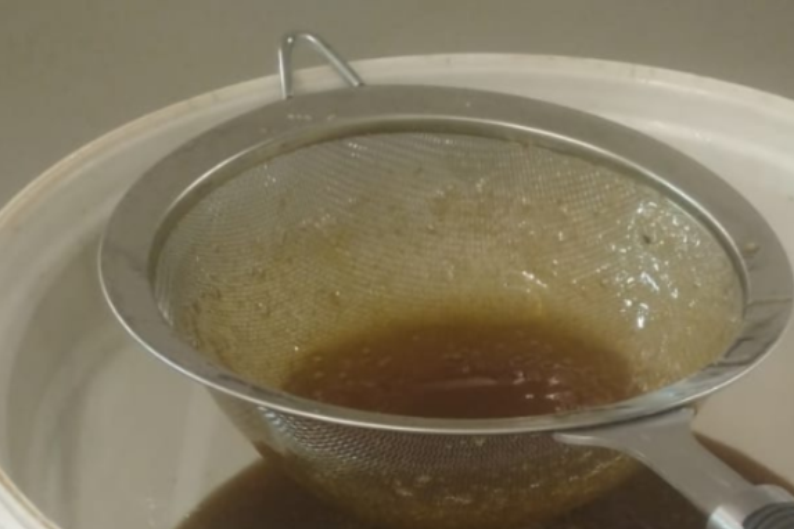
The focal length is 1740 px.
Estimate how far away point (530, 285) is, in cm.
53.6
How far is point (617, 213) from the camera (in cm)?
51.1
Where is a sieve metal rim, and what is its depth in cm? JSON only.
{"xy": [464, 118], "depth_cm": 49.9}
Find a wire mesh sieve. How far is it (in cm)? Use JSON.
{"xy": [439, 247], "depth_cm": 53.3}
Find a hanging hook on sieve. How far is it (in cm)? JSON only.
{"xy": [323, 53], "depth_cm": 49.3}
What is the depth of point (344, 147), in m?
0.499
